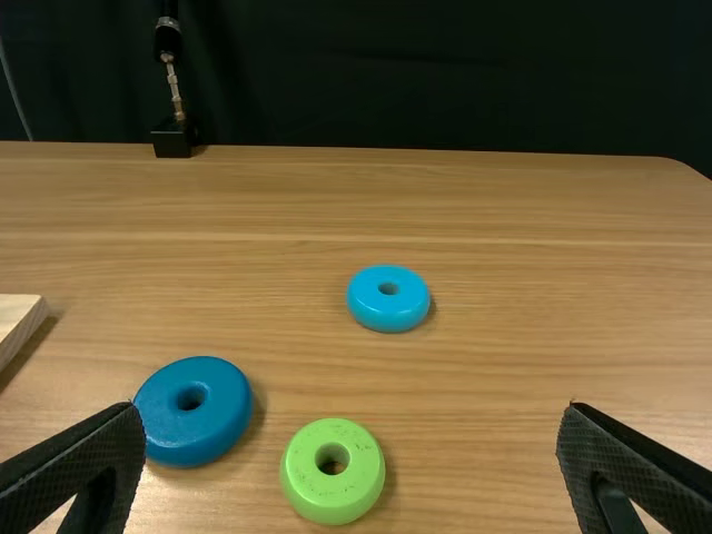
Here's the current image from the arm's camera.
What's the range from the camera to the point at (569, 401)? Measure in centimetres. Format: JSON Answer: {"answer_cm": 27.2}
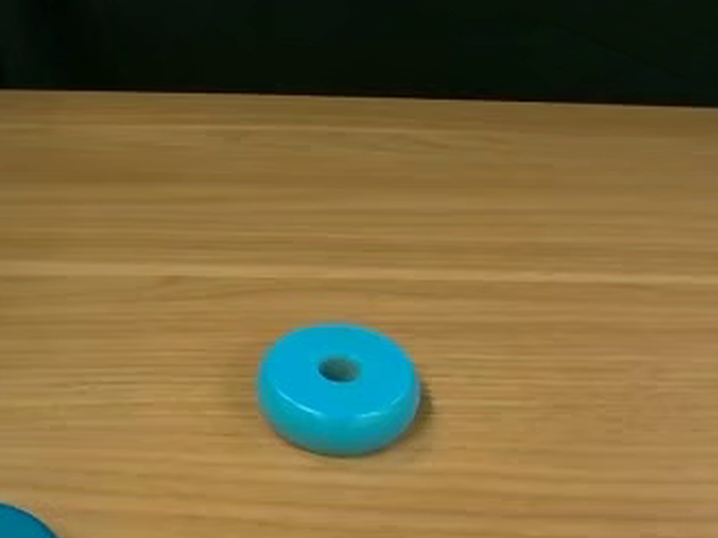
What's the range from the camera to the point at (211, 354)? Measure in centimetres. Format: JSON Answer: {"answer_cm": 35.7}
